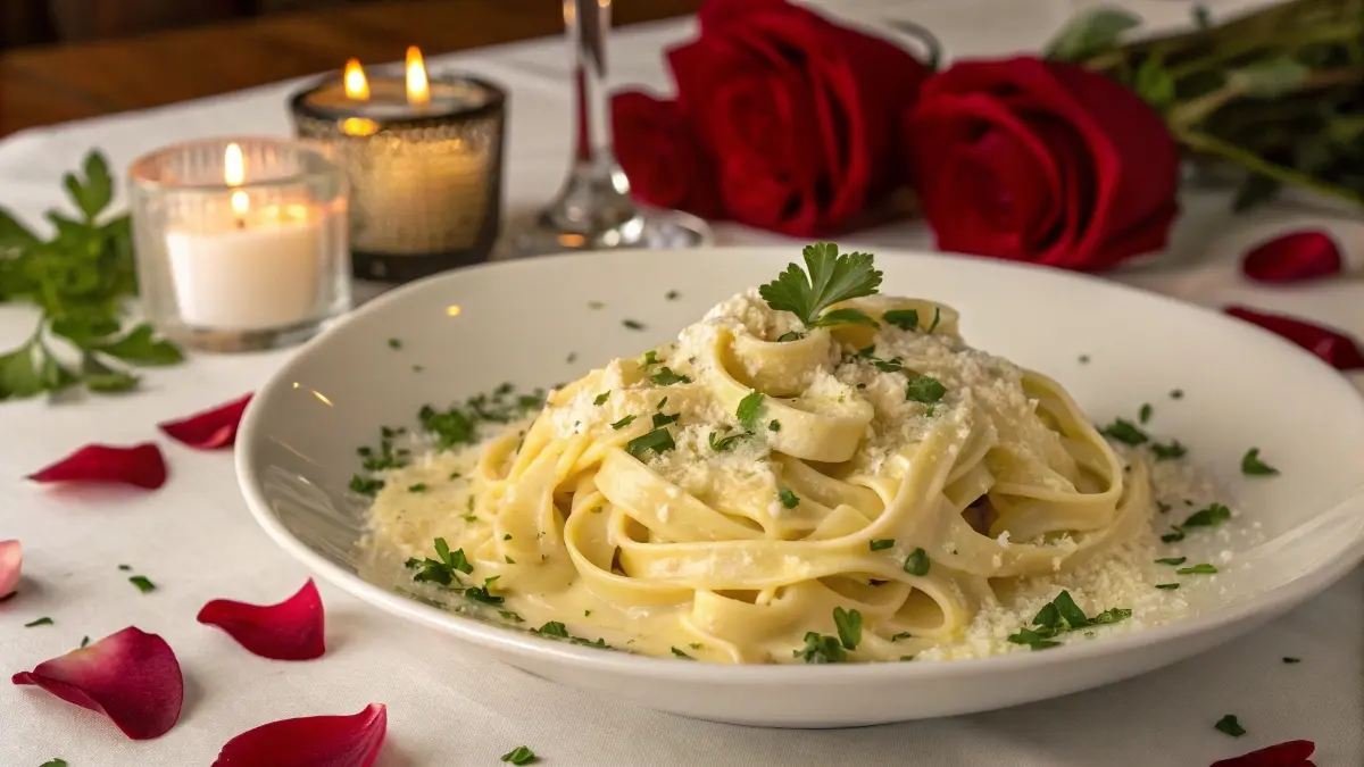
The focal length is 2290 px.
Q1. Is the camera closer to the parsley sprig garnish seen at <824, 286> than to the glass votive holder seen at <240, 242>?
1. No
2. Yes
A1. 2. Yes

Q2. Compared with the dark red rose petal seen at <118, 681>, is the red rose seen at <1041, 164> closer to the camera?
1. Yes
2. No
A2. 2. No

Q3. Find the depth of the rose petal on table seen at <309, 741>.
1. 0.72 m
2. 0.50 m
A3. 2. 0.50 m

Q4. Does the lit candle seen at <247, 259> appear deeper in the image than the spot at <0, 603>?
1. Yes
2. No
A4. 1. Yes

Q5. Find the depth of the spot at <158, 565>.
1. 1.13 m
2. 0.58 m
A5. 2. 0.58 m

